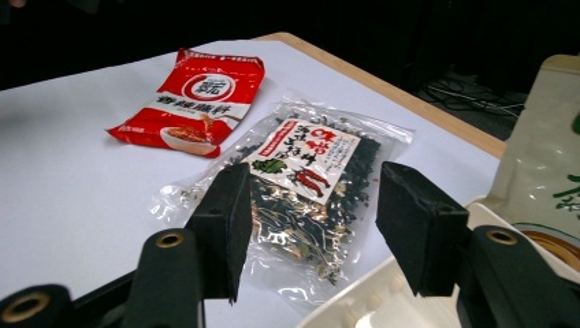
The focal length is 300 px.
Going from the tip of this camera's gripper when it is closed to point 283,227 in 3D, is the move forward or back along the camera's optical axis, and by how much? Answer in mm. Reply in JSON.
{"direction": "forward", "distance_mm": 152}

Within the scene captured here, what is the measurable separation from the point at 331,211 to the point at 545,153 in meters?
0.17

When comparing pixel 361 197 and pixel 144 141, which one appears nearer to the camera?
pixel 361 197

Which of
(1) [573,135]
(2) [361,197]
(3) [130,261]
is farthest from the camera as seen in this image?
(2) [361,197]

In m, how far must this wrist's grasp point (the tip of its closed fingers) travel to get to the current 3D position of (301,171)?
0.20

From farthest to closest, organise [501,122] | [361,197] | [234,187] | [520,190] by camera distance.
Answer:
[501,122], [361,197], [520,190], [234,187]

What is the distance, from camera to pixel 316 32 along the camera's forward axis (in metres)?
1.54

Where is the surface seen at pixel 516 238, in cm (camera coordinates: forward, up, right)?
(6.6, -1.6, 5.1)

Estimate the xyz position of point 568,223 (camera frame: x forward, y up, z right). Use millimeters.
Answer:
(206, -41, 195)

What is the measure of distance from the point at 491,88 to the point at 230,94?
6.579 feet

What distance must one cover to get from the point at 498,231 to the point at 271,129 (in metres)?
0.32

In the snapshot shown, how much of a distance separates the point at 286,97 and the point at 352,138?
0.463ft

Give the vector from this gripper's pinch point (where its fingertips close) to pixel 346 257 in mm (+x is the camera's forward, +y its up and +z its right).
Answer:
(140, -71, 40)

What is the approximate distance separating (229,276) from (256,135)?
0.29 meters

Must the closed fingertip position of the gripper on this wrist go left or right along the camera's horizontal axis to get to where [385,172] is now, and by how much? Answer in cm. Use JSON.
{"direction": "right", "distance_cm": 2.2}

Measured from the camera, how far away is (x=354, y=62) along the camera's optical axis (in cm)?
166.6

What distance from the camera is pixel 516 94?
5.954 ft

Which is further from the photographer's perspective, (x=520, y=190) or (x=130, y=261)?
(x=130, y=261)

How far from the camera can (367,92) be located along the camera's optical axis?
48.1 centimetres

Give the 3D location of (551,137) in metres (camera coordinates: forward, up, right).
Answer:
(0.208, 0.020, 0.186)

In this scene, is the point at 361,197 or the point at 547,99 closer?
the point at 547,99

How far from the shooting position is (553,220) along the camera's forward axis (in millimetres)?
212

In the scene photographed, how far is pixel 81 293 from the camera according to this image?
0.24 m

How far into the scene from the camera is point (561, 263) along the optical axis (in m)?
0.18

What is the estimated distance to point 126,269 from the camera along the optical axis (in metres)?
0.25

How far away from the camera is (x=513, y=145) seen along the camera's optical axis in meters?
0.23

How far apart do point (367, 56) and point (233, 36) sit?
72.6 centimetres
